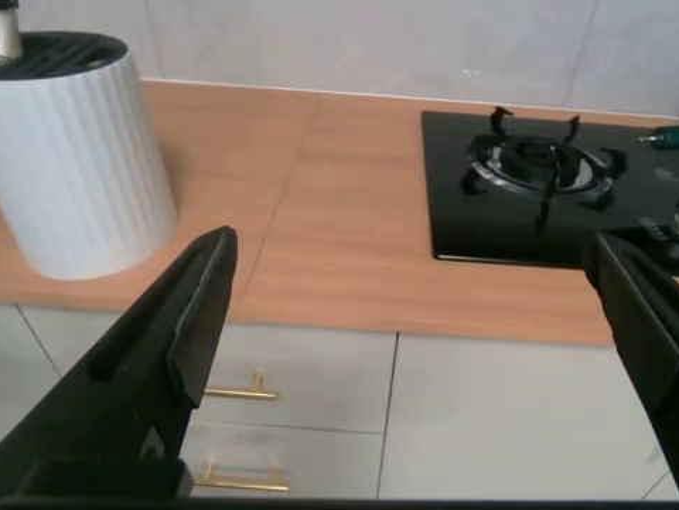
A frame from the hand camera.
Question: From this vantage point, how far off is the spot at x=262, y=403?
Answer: 56.5 cm

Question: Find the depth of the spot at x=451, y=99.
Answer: 89.4 cm

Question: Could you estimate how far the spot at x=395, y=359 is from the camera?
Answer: 48.1 cm

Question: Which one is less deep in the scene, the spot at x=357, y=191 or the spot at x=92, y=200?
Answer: the spot at x=92, y=200

